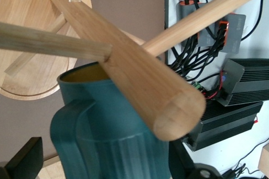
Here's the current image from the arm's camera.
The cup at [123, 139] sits 1.3 in from the gripper's fingertips.
